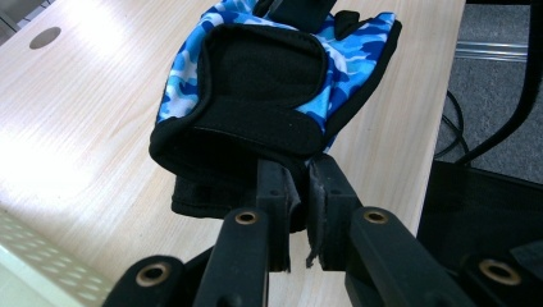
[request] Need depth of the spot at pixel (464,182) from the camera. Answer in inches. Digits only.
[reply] 12.8
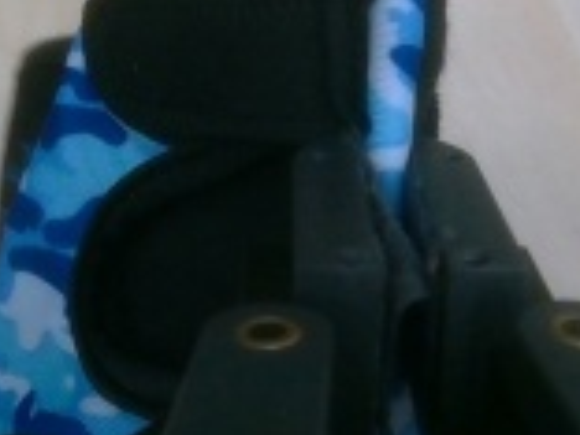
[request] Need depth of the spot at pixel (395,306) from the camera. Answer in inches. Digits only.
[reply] 3.2
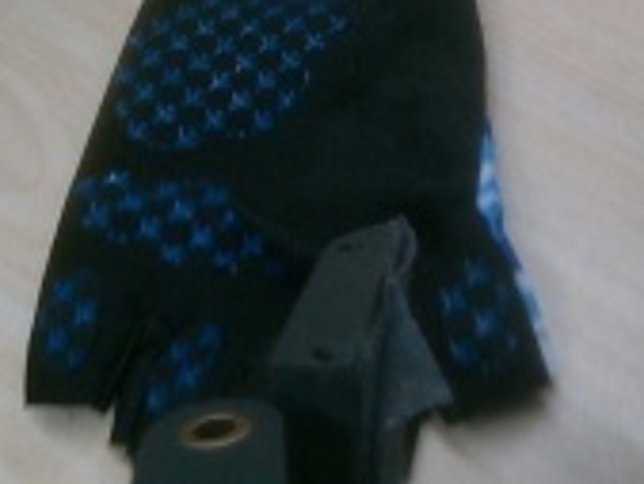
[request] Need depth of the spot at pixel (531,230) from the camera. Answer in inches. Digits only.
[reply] 6.1
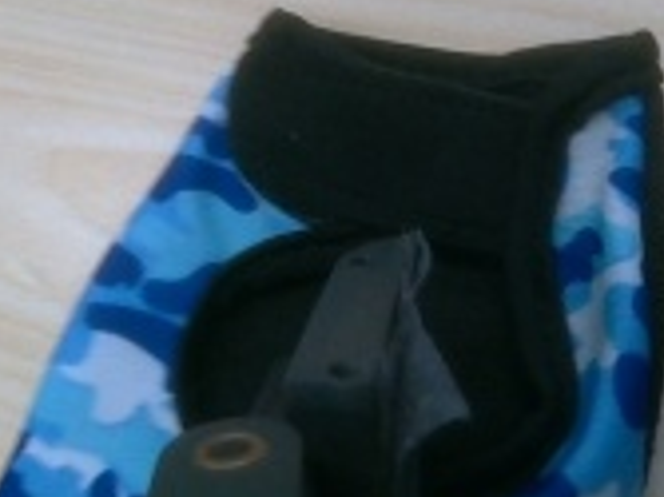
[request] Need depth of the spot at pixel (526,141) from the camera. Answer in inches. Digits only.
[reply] 4.0
